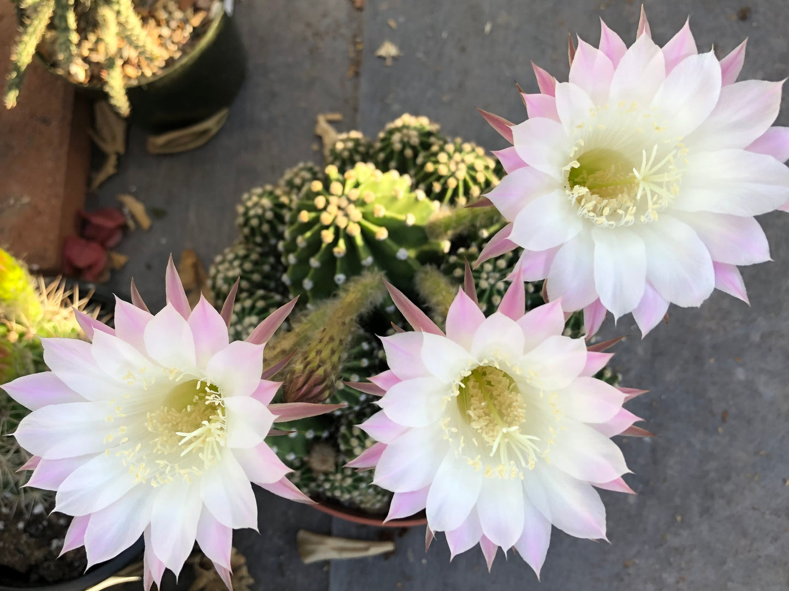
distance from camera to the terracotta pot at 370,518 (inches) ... 19
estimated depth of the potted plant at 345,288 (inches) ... 16
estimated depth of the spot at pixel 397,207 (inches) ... 16
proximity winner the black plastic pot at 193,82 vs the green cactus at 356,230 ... green cactus
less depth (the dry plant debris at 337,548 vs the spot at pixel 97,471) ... spot at pixel 97,471
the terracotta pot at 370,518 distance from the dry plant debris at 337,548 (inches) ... 3
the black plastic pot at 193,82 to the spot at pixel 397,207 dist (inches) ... 8
